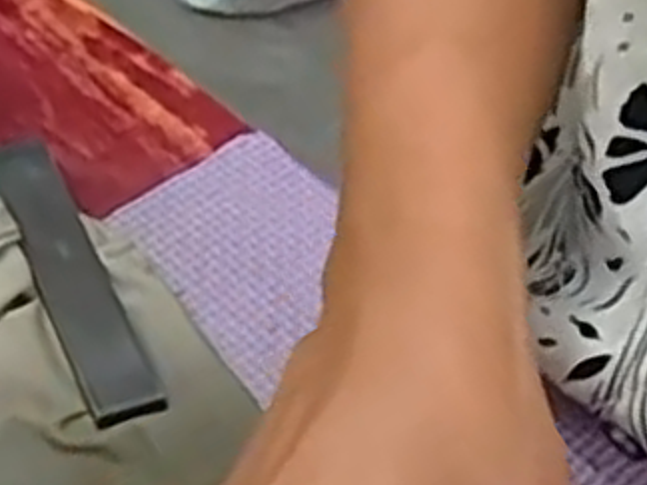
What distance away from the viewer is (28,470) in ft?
1.017

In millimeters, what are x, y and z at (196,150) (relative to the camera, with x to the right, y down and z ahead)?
(-40, -29, 406)

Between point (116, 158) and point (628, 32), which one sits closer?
point (628, 32)

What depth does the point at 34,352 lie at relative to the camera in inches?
12.88

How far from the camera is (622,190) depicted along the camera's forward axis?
0.301 metres

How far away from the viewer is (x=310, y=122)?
5.068ft

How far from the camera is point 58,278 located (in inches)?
13.42

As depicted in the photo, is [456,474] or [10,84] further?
[10,84]

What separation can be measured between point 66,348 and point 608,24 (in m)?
0.152

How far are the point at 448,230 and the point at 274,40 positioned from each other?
133.3 centimetres

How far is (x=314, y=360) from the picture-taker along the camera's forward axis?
259mm

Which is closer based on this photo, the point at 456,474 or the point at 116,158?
the point at 456,474

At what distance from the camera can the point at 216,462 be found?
1.033ft

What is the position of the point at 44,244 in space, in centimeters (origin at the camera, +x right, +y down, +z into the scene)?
(-7.5, 0.1, 34.7)

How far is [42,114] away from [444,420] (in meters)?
0.216

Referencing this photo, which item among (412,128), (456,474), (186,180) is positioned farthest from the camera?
(186,180)

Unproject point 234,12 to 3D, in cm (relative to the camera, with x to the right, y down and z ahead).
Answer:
(-10.7, -27.5, 156.7)

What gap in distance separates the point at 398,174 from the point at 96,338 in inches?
4.06

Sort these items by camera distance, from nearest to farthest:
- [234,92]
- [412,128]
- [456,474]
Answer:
[456,474]
[412,128]
[234,92]

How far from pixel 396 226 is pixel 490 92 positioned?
1.85 inches

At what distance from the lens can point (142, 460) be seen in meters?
0.315

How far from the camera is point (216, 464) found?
31.5 cm

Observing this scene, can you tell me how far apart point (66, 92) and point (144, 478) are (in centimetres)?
15.2
